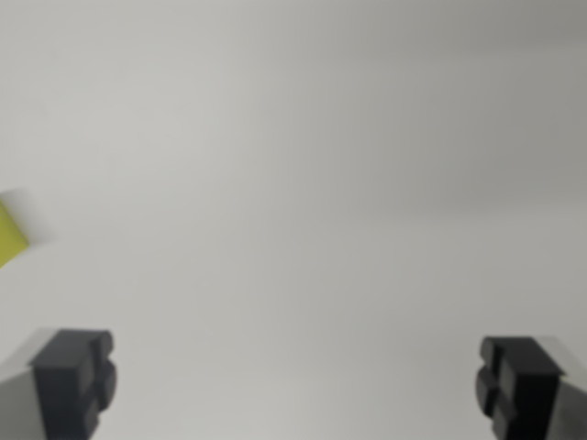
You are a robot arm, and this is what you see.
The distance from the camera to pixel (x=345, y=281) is 42cm.
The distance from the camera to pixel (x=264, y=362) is 45cm.
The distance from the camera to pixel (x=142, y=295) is 44cm.
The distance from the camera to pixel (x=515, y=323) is 43cm.
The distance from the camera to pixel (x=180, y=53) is 36cm.
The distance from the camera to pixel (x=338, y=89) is 37cm.
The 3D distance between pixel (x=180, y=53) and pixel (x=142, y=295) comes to 22cm.
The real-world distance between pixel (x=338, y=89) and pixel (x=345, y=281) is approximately 17cm.
